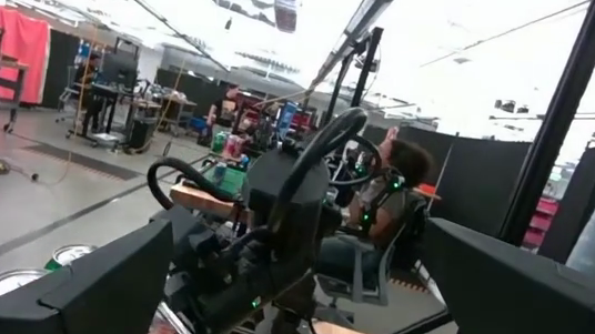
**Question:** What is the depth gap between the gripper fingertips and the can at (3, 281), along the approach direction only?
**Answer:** About 133 mm.

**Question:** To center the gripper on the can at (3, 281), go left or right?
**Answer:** Left, that's it.

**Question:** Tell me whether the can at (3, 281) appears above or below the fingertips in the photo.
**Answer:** The can at (3, 281) appears below the fingertips in the photo.

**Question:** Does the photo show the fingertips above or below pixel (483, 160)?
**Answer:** In the photo, the fingertips are below pixel (483, 160).

